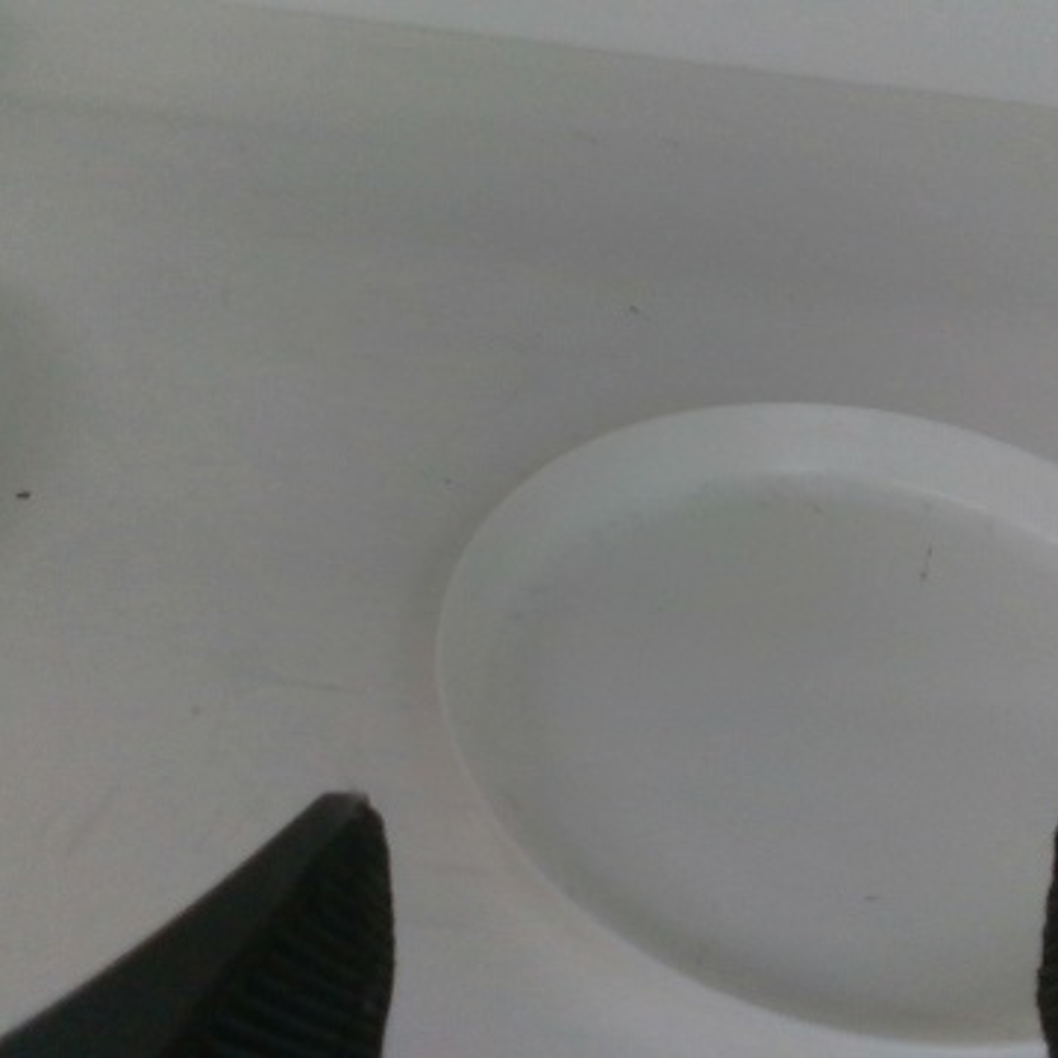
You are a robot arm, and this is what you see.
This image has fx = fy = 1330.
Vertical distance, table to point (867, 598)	0.0cm
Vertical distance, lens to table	22.2cm
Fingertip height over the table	12.3cm
